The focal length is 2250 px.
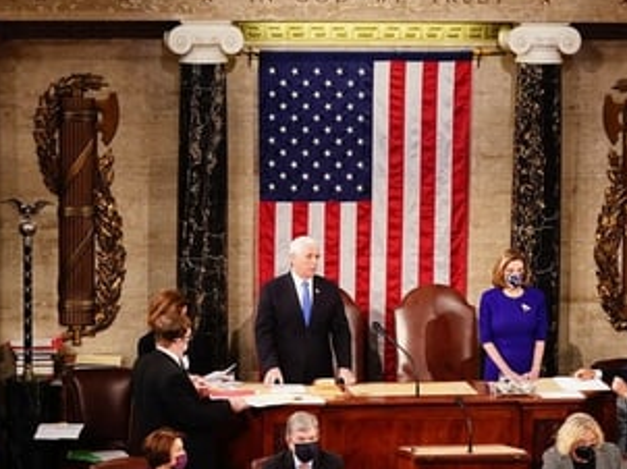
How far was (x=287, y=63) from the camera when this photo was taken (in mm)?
15846

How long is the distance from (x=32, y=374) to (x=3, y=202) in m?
1.28

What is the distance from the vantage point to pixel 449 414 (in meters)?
13.4

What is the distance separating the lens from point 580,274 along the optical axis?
1629 cm

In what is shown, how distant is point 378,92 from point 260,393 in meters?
3.15

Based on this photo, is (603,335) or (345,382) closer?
(345,382)

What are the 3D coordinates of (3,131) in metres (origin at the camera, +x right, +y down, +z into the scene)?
(-2.17, -0.72, 15.83)

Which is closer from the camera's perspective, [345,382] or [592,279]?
[345,382]

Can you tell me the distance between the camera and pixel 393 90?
1591 centimetres

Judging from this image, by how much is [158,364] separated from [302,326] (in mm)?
1456

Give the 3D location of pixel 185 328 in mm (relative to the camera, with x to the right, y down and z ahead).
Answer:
(-747, 553, 13196)

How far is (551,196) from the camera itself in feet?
51.9

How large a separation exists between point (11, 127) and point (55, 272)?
1.06 metres

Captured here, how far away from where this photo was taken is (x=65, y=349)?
615 inches

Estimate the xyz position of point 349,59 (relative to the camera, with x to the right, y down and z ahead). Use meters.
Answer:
(0.26, -1.23, 15.82)

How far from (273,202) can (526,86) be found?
1.96 meters

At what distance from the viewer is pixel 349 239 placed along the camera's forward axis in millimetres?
15998

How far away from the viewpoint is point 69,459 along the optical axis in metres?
14.6

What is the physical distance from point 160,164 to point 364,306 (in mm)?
1756

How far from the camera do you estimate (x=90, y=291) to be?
15945mm
